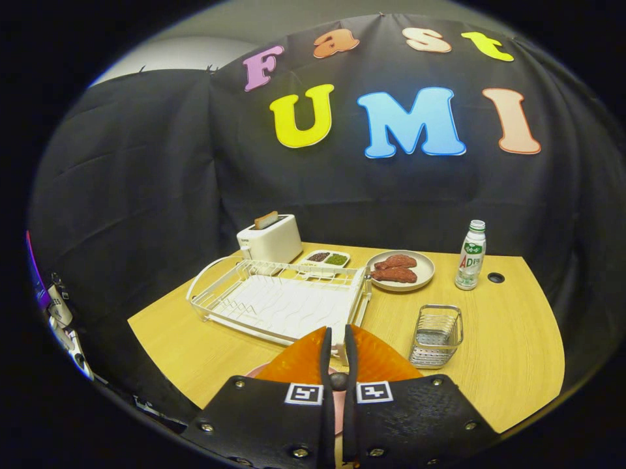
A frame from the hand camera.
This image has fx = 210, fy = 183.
less depth (the white toaster @ (x=270, y=239) vs point (x=327, y=219)):
white toaster @ (x=270, y=239)
point (x=199, y=109) to the white toaster @ (x=270, y=239) straight line (metres):
0.980
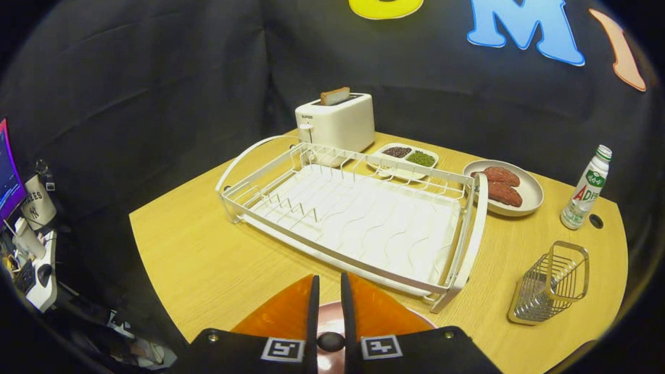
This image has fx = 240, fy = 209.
less depth (the rack @ (x=360, y=217) vs point (x=405, y=38)):
rack @ (x=360, y=217)
point (x=523, y=201) to the rack @ (x=360, y=217) straight line (metres):
0.365
